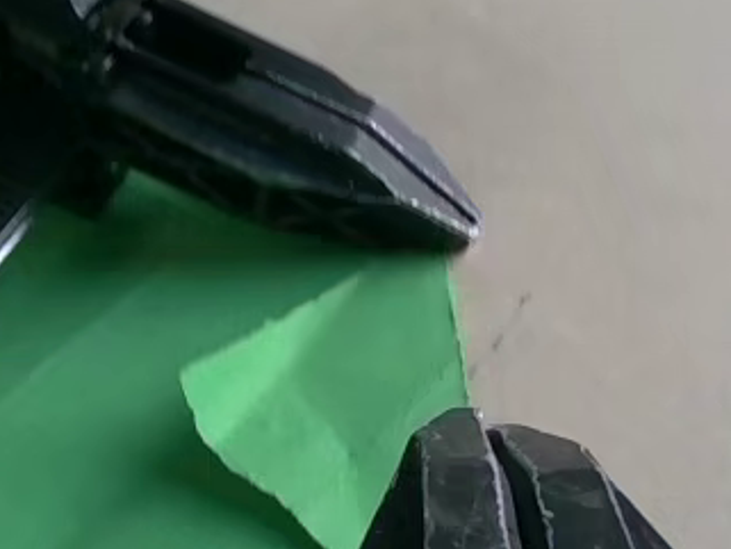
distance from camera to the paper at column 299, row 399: 15.4 cm
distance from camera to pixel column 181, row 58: 16.6 cm
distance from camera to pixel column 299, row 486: 14.0 cm
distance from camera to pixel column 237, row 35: 16.7 cm
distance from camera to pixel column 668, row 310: 14.9 cm
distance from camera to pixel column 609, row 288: 15.4 cm
